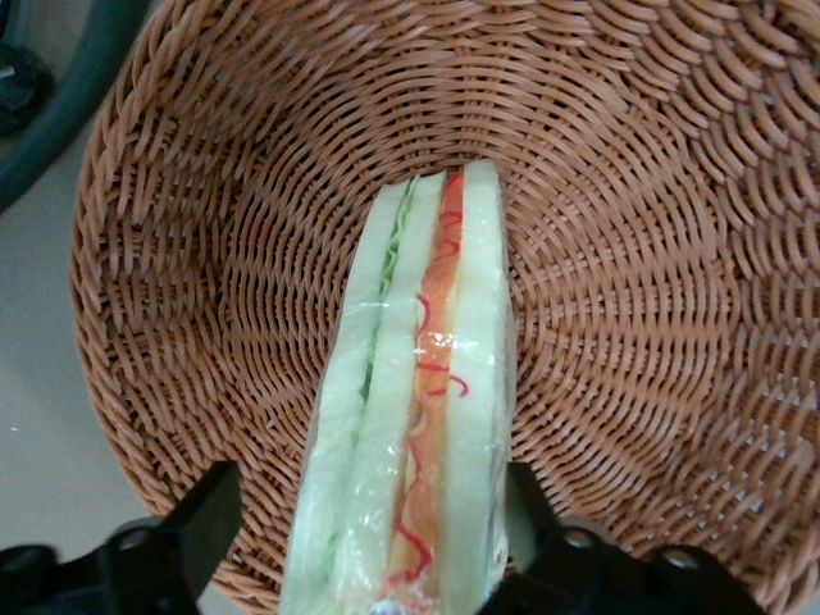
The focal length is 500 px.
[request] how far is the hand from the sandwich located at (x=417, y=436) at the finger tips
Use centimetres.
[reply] Roughly 4 cm
